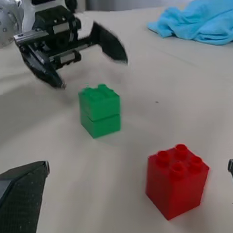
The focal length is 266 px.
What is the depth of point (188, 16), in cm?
55.0
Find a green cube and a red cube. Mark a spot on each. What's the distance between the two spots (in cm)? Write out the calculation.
Green cube: pixel (99, 110), depth ≈ 25.1 cm
Red cube: pixel (177, 179), depth ≈ 16.8 cm
Offset across the image ≈ 8.0 cm
Depth offset = 25.1 - 16.8 = 8.3 cm
Total distance = √(offset across the image² + depth offset²) = √(8.0² + 8.3²) = 11.5 cm
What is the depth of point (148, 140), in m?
0.26
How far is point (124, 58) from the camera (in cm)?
35.0
